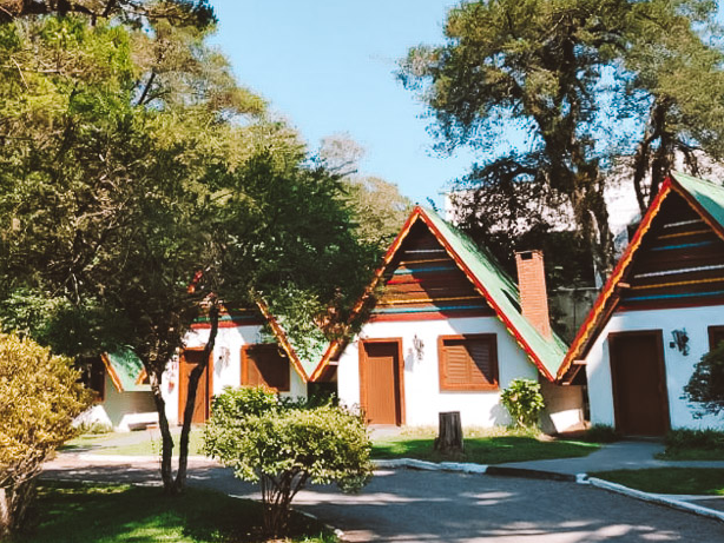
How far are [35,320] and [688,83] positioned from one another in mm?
25403

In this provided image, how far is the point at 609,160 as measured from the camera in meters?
33.0

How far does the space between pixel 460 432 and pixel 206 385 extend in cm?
1326

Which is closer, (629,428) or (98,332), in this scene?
(98,332)

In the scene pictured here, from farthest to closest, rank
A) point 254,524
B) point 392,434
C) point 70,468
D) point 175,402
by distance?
point 175,402, point 392,434, point 70,468, point 254,524

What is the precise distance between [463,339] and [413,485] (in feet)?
31.5

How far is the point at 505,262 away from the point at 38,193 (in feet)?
85.3

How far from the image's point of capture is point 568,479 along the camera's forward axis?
1388 centimetres

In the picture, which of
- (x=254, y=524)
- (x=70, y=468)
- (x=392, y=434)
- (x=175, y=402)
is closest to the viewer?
(x=254, y=524)

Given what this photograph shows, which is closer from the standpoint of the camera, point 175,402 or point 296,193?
point 296,193

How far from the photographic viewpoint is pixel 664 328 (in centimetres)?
1962

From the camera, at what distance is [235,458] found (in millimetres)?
9124

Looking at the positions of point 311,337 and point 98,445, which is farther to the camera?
point 98,445

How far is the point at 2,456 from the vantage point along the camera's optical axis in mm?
5252

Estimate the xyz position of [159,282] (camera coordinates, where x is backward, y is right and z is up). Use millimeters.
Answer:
(-11179, -3182, -166)

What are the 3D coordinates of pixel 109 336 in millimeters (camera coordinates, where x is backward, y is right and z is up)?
(-11548, -4120, -1055)

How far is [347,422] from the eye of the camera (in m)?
9.28

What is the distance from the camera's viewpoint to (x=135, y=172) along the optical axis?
38.7 feet

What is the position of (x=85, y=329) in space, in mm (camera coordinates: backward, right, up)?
(-11312, -4422, -923)

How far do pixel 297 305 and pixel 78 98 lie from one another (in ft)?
22.0

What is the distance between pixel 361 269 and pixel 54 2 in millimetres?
7820

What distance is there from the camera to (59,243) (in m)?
11.7

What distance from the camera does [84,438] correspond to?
2669 cm
